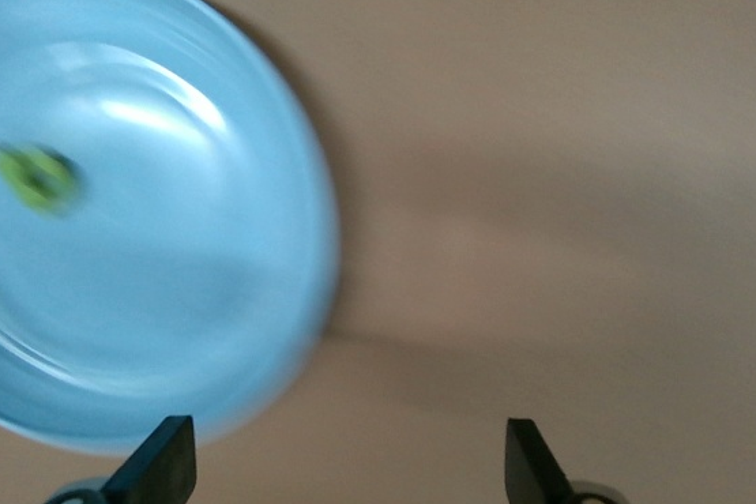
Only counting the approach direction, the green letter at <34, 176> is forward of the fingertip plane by 2.4 in.
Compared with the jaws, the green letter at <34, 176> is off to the left.
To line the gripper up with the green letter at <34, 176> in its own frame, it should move 5.3 in to the left and 3.4 in up.
